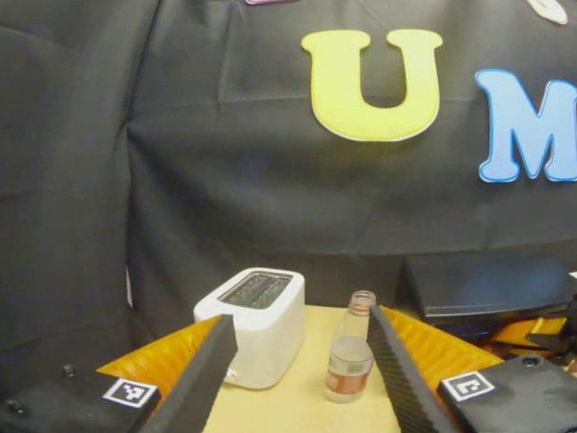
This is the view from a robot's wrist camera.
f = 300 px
From where this photo was taken, how far away is the spot at (416,48)? No need to be exact. Reply in plain English.
Answer: I'd say 58 cm.
If I'm looking through this camera, how far away is the oven at (485,288)? No need to be exact. Reply in plain English.
Answer: It's 37 cm away.
which is nearer, the white toaster at (255,325) or the spot at (437,143)
Reply in plain English.
Answer: I'd say the white toaster at (255,325).
Could you estimate how far the spot at (482,363) is from the camera? No need to be exact. Reply in plain English.
Answer: Depth: 8 cm.
